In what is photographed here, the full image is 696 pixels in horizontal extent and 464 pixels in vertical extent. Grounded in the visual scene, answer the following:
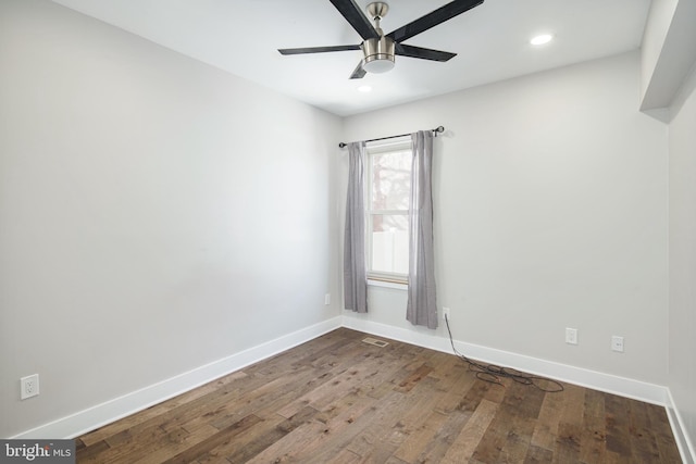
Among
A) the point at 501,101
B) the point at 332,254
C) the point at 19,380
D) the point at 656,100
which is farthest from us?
the point at 332,254

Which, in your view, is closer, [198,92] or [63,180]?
[63,180]

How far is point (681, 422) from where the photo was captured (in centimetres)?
201

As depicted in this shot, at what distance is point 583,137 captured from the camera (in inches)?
107

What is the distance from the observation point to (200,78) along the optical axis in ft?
9.02

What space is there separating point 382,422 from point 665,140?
2792mm

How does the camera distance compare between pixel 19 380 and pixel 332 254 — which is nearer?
pixel 19 380

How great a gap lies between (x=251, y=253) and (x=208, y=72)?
159cm

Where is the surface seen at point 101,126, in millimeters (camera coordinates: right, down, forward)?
(-1610, -689, 2223)

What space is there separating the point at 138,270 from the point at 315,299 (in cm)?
194

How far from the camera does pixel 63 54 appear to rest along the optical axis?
206cm

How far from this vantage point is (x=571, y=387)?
8.89ft

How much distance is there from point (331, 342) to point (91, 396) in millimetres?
2106

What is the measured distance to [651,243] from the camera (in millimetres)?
2480

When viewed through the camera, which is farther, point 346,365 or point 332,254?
point 332,254

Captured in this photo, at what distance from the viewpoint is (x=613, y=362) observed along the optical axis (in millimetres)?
2623

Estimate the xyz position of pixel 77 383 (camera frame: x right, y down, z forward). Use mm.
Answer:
(-1698, 950, 2137)

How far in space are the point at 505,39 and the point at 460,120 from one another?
3.21 ft

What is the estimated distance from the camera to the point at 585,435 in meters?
2.10

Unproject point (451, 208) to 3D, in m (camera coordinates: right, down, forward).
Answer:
(1.04, -0.24, 3.39)

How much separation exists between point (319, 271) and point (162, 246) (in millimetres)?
1794

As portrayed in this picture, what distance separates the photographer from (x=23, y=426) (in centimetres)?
194

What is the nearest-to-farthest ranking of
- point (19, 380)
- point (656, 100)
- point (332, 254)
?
1. point (19, 380)
2. point (656, 100)
3. point (332, 254)
